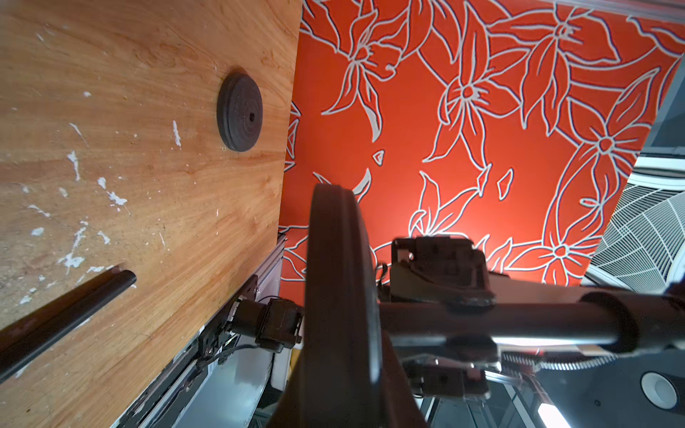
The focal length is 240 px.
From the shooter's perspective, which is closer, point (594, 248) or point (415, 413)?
point (415, 413)

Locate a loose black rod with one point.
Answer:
[67, 314]

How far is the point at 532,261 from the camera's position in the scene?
2.401 ft

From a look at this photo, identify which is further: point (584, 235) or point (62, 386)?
point (584, 235)

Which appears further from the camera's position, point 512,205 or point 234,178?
point 512,205

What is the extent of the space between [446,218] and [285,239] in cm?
51.4

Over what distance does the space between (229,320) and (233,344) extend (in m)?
0.09

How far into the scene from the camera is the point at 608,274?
170.0 cm

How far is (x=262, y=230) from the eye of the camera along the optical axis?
585 millimetres

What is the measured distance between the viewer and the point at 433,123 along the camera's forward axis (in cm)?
67.3

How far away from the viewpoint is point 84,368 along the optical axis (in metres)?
0.22

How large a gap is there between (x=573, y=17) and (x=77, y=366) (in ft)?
3.44

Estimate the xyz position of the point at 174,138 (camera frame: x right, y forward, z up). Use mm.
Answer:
(-196, 272, 73)

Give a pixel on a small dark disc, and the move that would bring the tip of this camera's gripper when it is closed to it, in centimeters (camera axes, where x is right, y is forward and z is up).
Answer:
[240,111], offset (-15.8, 26.5, 18.5)

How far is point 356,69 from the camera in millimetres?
663

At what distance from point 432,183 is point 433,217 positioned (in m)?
0.10

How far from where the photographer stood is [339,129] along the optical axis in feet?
2.31

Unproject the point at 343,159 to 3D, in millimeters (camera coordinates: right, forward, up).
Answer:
(-9, 723, 135)

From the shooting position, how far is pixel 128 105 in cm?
21.5
